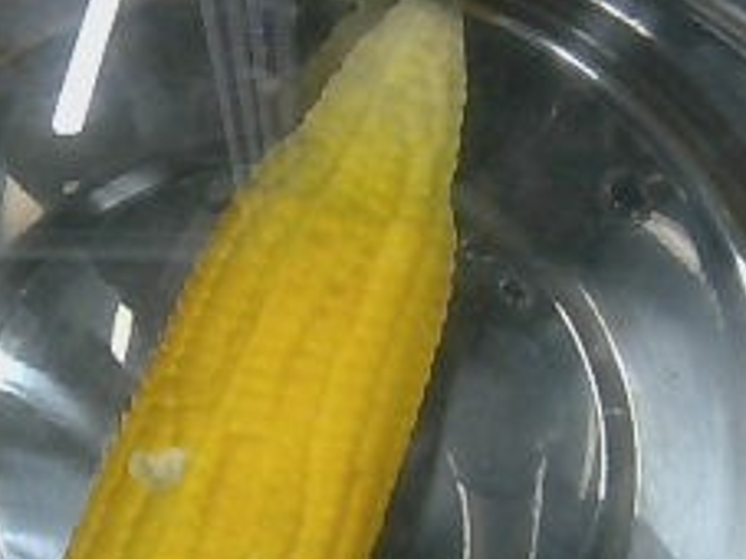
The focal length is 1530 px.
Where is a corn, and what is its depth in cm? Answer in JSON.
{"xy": [241, 498], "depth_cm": 24.1}
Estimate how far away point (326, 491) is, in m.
0.244
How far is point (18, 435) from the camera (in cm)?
29.0
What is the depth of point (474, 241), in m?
0.268
